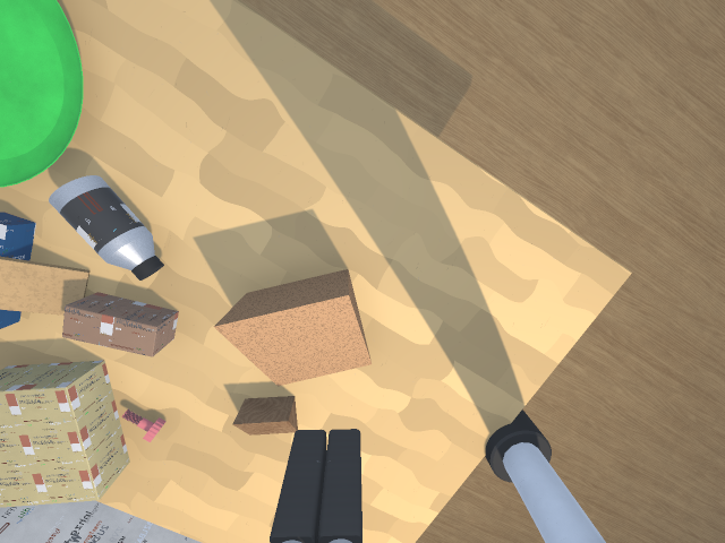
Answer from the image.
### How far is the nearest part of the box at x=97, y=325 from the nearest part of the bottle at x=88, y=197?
40 mm

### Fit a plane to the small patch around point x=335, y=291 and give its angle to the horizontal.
90°

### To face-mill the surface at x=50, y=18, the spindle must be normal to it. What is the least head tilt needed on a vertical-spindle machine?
23°

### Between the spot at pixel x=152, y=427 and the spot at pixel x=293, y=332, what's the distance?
258 mm

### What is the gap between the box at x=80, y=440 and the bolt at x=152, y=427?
16 mm

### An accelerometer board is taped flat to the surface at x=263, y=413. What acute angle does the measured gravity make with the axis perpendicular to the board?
90°

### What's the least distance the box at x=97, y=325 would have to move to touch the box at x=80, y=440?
53 mm

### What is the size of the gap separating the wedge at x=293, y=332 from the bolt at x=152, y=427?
156 mm

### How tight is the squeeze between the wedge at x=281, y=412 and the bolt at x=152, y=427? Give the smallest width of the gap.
105 mm

